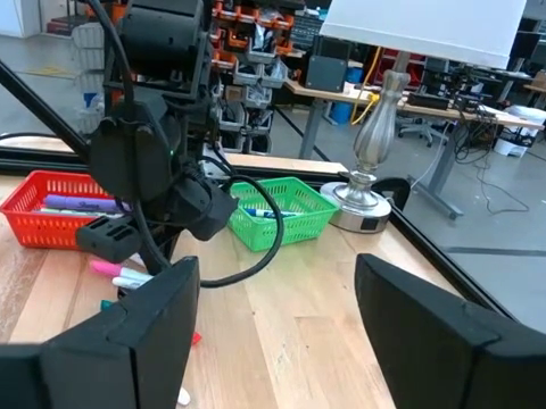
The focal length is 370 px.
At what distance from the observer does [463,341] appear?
6.5 cm

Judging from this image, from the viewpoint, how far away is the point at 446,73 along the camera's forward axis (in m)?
3.643

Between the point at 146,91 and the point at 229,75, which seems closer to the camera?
the point at 146,91

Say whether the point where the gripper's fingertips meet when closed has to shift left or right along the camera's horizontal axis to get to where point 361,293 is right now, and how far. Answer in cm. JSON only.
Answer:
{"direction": "right", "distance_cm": 2.4}

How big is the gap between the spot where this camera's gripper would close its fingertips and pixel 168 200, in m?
0.214

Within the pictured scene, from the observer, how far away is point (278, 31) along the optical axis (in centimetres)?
209.0

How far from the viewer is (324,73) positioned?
87.42 inches

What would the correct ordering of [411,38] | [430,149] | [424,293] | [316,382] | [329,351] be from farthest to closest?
1. [430,149]
2. [411,38]
3. [329,351]
4. [316,382]
5. [424,293]

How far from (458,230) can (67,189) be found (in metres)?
2.775

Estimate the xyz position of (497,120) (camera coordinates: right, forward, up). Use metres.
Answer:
(1.538, 2.674, 0.576)

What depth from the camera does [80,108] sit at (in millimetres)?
2888

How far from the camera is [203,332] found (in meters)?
0.366

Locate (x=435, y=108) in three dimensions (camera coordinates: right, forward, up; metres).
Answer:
(1.054, 2.514, 0.631)

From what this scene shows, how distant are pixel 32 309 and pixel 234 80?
1.940 metres

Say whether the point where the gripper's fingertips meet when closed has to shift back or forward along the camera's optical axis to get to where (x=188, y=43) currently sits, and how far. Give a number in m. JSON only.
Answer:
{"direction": "forward", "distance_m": 0.172}

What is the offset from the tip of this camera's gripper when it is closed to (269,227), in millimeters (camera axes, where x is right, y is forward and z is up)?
(-7, 389, -12)

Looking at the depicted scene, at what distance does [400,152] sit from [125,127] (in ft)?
13.116

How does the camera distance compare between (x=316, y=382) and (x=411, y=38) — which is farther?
(x=411, y=38)

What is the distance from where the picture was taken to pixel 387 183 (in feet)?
2.425

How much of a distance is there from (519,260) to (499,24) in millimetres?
2505

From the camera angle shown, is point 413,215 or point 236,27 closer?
point 236,27

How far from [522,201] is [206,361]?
3935mm

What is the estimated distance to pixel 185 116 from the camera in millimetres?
297

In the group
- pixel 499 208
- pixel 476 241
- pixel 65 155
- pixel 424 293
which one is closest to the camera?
pixel 424 293

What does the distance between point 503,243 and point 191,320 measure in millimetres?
3075

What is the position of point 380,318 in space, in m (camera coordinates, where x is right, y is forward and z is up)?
(0.026, 0.092, -0.028)

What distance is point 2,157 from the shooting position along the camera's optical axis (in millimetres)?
569
